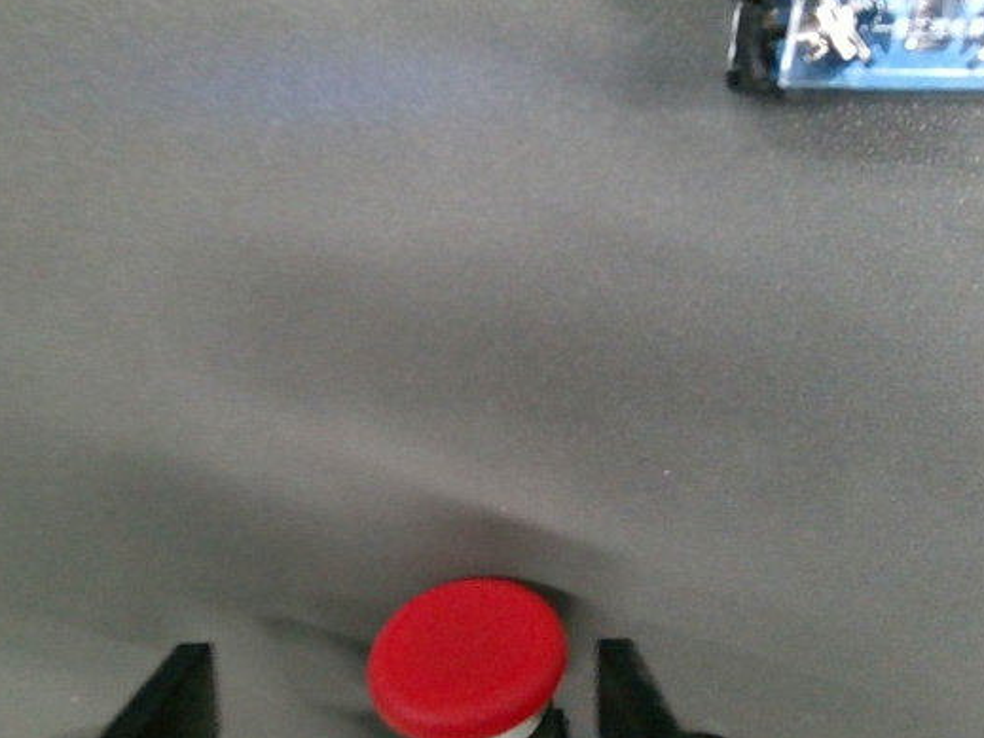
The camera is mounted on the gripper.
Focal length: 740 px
Must the jaws be moved left so they line up with the red-capped button @ x=469, y=659? Answer in JSON.

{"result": false}

please estimate depth for the red-capped button @ x=469, y=659
[m] Answer in JSON.

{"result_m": 0.136}

Compute the up-down displacement of the red-capped button @ x=469, y=659 from the gripper's pointing axis in the gripper's own frame. [m] Answer in JSON. Positive means up.

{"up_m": 0.020}

